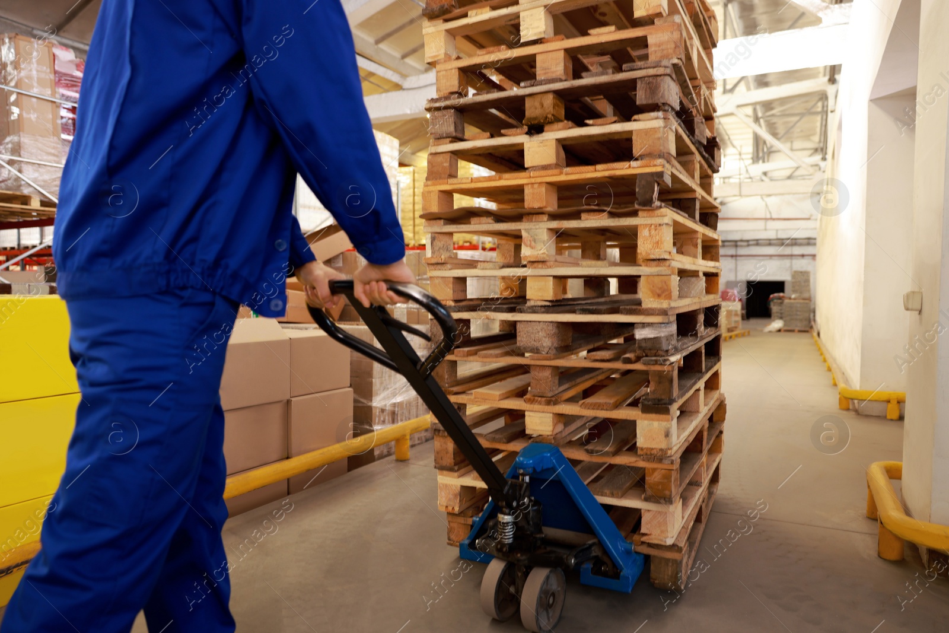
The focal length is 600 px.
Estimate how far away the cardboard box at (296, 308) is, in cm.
507.8
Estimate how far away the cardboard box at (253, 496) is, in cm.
352.0
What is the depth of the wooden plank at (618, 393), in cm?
271.1
